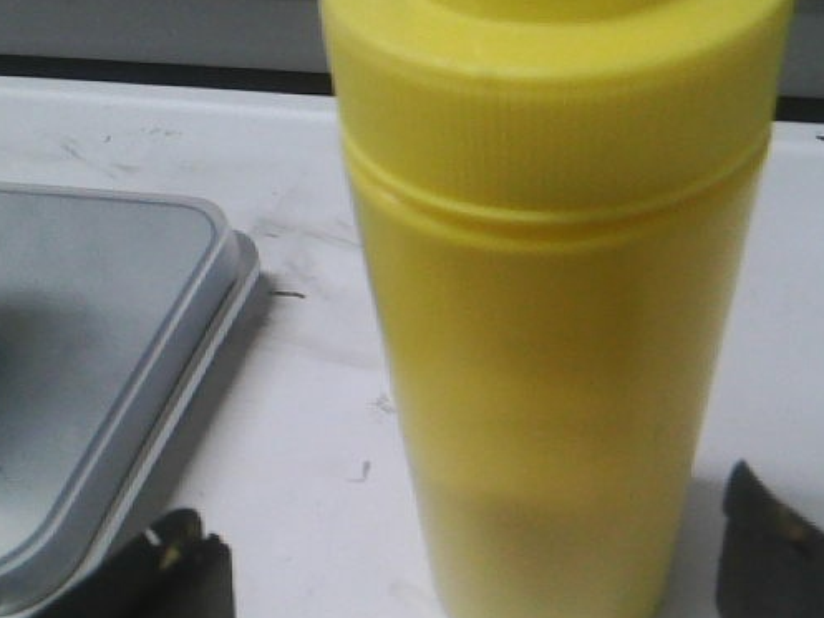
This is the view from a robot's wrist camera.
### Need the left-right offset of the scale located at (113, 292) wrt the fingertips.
11.1 centimeters to the left.

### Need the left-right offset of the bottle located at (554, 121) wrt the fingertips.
0.8 centimeters to the right.

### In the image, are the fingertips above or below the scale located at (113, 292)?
Below.

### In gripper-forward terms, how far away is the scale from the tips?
14.8 centimeters.

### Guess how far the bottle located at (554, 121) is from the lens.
9.2 centimeters.

